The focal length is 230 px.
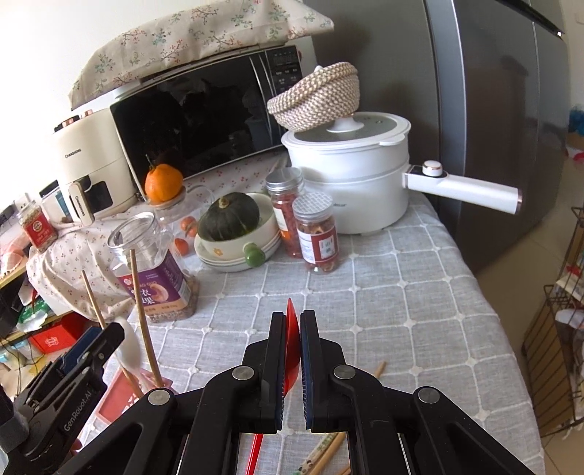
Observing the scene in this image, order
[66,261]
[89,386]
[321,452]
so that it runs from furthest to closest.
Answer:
[66,261]
[321,452]
[89,386]

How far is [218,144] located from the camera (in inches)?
23.37

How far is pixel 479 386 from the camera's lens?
0.223 m

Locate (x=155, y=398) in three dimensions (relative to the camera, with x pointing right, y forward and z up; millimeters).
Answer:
(-40, 61, -44)

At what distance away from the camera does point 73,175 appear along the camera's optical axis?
20.34 inches

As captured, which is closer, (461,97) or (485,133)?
(461,97)

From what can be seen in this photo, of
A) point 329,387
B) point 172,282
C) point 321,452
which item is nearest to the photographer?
point 329,387

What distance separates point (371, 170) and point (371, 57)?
1.301ft

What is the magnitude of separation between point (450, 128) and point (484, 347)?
415 millimetres

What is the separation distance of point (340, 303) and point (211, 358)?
0.202 meters

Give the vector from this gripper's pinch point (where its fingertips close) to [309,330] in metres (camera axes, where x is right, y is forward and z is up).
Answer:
(0.005, -0.025, 0.003)

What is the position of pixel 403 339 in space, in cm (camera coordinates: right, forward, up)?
(14.0, 30.9, -12.0)

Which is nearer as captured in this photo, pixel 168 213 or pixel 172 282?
pixel 172 282

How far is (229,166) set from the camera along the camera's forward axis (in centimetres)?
66.5

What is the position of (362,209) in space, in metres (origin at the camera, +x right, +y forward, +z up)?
(0.118, 0.447, 0.062)

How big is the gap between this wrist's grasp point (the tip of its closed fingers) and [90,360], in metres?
0.155

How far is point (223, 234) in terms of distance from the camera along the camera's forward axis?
17.73 inches

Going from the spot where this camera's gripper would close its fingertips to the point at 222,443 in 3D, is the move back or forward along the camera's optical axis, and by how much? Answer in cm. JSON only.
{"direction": "back", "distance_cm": 8.0}

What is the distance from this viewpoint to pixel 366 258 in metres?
0.441

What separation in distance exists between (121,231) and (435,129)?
63.1 cm

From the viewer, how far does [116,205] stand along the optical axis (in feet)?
2.024

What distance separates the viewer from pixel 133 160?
527mm

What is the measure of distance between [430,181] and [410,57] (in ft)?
0.980

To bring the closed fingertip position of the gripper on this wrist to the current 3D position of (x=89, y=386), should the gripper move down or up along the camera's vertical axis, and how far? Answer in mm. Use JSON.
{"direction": "down", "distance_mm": 51}

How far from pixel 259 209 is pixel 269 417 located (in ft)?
1.485

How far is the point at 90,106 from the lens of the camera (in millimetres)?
546

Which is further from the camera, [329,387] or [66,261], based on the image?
[66,261]
